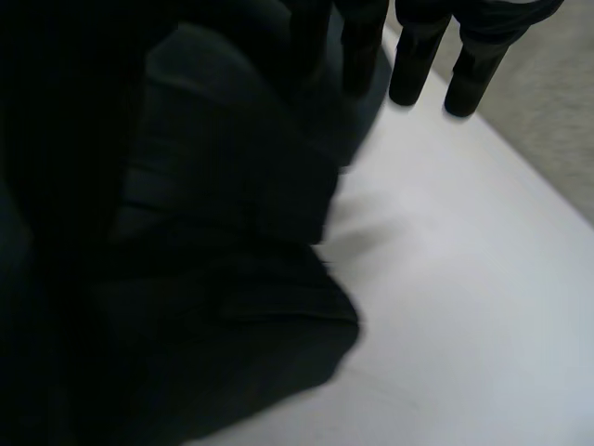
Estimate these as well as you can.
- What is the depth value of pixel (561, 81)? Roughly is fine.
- 0.49 m.
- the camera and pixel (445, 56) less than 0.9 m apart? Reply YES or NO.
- YES.
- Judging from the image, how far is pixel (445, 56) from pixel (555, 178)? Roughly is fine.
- 0.25 m.
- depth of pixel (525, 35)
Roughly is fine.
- 0.51 m.
